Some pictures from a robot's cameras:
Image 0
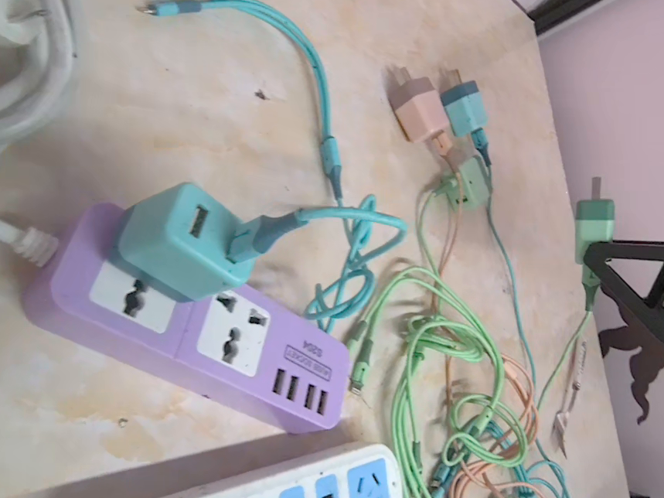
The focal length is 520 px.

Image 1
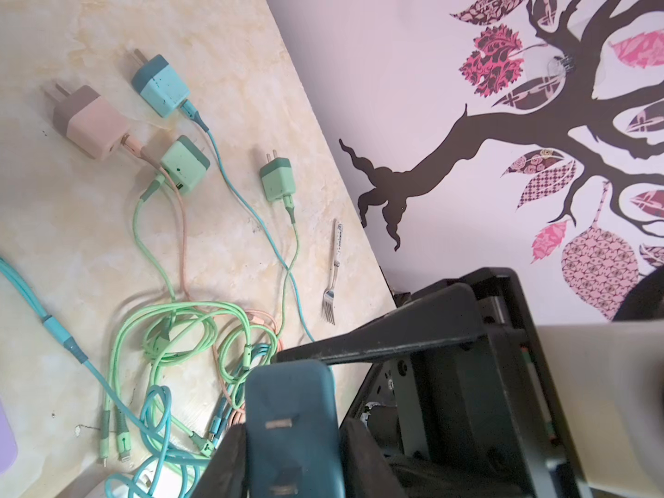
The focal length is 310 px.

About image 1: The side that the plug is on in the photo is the left.
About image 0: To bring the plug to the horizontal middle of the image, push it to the right.
